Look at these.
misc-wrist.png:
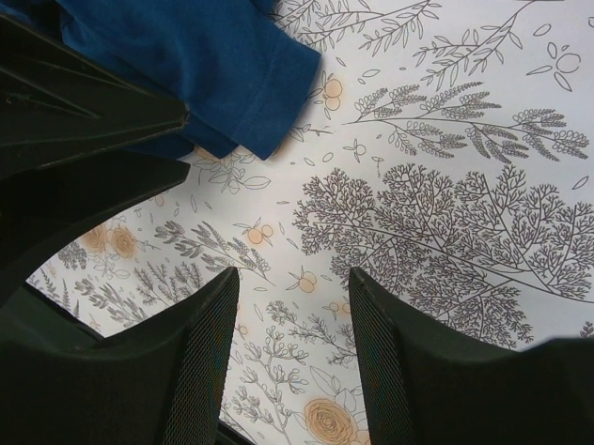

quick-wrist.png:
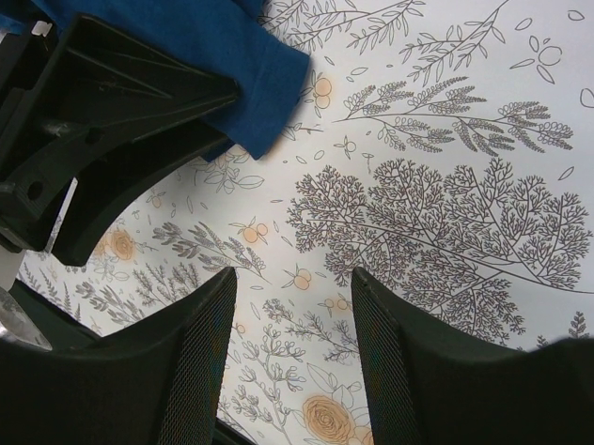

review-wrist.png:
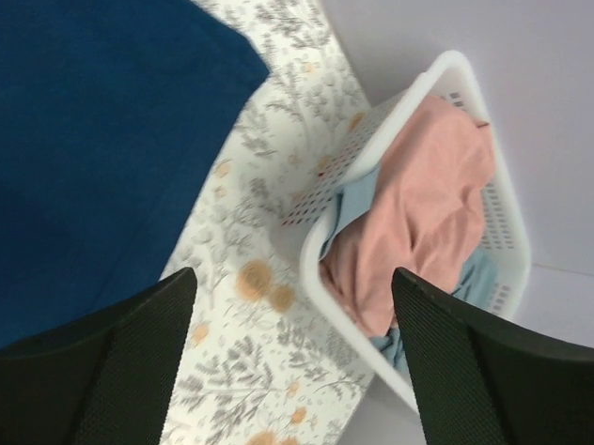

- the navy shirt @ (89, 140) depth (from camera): 9.7in
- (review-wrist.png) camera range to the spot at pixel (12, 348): 2.8in
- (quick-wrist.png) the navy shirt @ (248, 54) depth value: 7.7in
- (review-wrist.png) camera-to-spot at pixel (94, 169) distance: 9.9in
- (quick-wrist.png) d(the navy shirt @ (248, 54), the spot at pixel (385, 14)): 2.9in
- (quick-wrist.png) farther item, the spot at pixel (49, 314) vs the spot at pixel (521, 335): The spot at pixel (49, 314)
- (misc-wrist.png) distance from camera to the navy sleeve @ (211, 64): 7.2in
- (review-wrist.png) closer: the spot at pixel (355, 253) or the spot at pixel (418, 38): The spot at pixel (355, 253)
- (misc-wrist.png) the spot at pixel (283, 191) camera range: 9.1in
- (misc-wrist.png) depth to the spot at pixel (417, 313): 3.7in
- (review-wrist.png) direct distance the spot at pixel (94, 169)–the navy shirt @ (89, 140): 0.8in
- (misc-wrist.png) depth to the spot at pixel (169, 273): 11.7in
